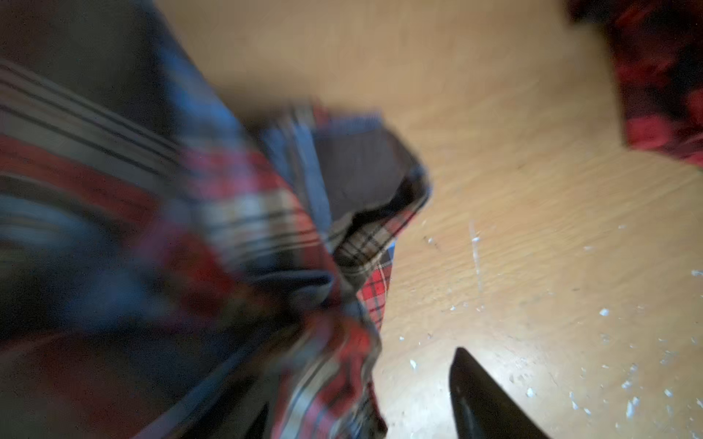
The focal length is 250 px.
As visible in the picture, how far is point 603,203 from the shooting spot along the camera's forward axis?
0.257 m

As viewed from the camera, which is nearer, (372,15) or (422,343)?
(422,343)

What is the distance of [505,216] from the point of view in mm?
237

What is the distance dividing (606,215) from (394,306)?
0.245 metres

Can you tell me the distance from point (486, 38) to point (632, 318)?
30.6 centimetres

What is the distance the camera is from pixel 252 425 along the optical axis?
0.253 ft

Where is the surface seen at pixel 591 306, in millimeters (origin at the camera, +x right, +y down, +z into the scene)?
(229, 79, 238)

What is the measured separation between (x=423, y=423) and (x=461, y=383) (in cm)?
15.6

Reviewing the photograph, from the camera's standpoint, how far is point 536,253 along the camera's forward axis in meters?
0.237

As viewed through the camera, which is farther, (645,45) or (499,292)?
(645,45)

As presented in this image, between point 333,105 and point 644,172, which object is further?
point 644,172

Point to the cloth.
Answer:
(266, 227)

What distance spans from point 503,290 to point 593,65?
271mm

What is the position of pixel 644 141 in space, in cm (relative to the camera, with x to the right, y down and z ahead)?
(30.8, -7.8, 26.0)

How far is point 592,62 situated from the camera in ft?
0.929

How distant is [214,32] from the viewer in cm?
21.9

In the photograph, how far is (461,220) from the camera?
0.229 meters

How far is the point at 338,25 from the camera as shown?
0.784 feet
